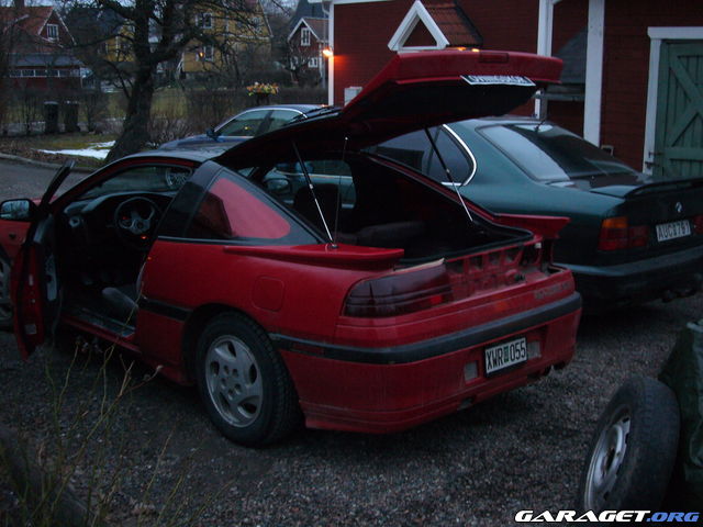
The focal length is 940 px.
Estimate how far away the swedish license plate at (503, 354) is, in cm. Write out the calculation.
Edge pixels: (484, 362), (527, 348)
True span ≈ 20.3 cm
Span in pixels = √((527 − 484)² + (362 − 348)²) = 45 px
Depth = focal length × true span / span in pixels = 940 × 20.3 / 45 = 424.0 cm
